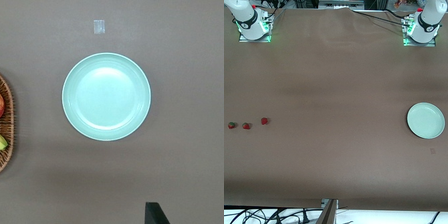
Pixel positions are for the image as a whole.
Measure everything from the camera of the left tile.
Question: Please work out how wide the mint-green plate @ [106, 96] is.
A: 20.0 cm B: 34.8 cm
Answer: A

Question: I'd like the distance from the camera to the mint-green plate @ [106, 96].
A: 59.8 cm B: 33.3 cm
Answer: A

